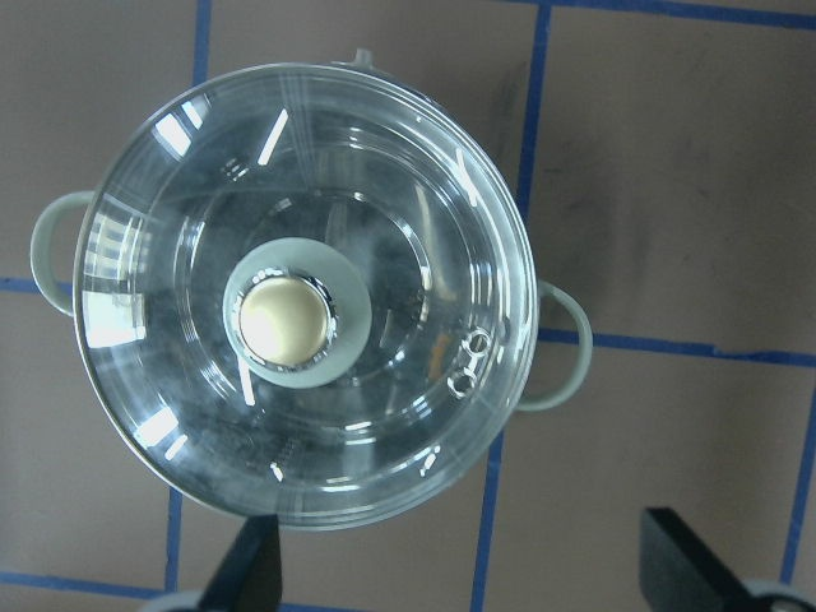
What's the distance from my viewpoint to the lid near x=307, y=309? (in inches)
9.7 in
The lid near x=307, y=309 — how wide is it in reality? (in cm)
23.8 cm
